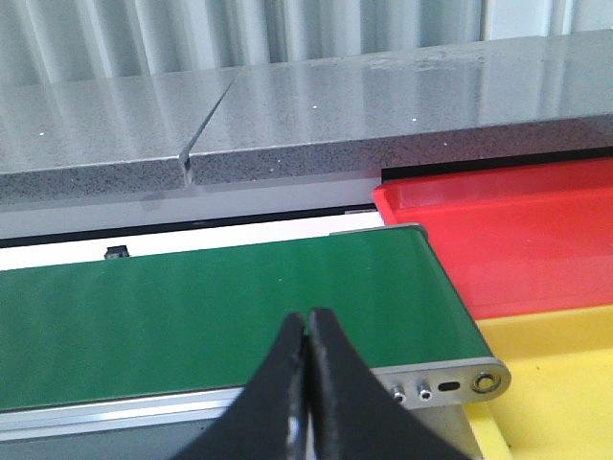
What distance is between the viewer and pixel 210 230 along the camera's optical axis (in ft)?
1.85

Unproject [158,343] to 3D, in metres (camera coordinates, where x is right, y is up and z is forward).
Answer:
(-0.088, -0.076, 0.289)

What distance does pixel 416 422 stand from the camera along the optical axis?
0.225 feet

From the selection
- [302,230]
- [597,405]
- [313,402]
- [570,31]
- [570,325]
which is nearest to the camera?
[313,402]

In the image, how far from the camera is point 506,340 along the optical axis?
0.34 metres

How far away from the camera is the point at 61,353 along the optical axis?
0.29 meters

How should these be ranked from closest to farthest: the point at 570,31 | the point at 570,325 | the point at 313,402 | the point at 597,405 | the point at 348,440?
the point at 348,440
the point at 313,402
the point at 597,405
the point at 570,325
the point at 570,31

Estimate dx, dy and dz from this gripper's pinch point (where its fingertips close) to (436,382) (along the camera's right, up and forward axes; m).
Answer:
(0.067, -0.055, 0.134)

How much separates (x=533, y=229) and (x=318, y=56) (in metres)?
0.75

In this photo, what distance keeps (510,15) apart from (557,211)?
2.233 ft

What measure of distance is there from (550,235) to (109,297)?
0.41 meters

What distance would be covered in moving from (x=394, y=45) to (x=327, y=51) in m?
0.15

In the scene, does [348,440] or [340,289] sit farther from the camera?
[340,289]

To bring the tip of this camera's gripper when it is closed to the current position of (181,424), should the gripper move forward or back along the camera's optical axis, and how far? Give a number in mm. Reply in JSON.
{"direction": "forward", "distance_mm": 141}

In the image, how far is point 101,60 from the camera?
42.32 inches

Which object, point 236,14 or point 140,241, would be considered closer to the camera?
point 140,241

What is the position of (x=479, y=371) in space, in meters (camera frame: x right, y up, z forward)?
(0.092, -0.080, 0.249)

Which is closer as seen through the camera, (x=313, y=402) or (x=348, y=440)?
(x=348, y=440)

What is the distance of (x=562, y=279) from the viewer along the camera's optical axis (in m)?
0.42

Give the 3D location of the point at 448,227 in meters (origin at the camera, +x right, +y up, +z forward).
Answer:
(0.158, -0.010, 0.515)

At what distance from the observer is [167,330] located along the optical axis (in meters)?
0.30

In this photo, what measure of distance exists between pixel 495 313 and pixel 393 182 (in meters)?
0.24

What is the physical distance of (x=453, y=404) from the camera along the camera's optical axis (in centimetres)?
25.6

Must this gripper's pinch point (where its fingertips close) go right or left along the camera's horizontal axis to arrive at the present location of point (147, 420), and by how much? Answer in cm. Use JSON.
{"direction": "left", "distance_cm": 8.7}

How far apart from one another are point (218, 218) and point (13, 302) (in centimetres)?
26.4

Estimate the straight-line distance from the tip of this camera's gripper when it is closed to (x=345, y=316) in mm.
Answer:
181

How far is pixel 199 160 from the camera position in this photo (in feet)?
1.71
